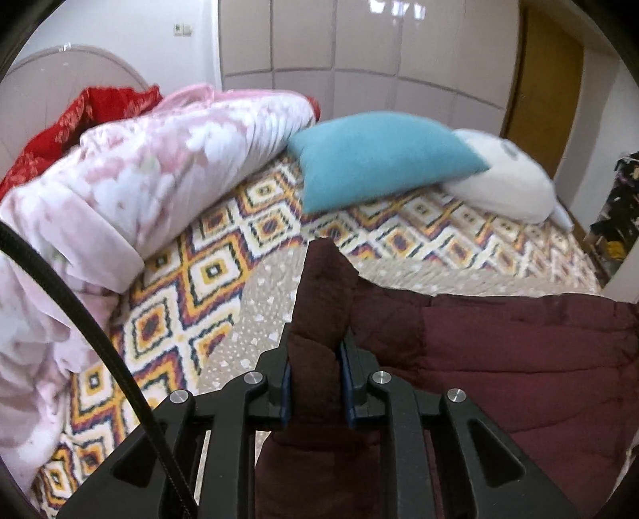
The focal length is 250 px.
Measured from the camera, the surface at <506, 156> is 17.0 inches away.
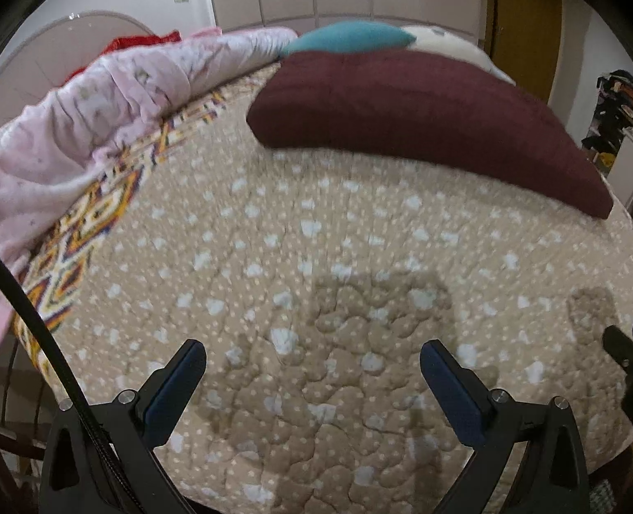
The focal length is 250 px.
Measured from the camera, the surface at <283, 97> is 9.2 inches away.
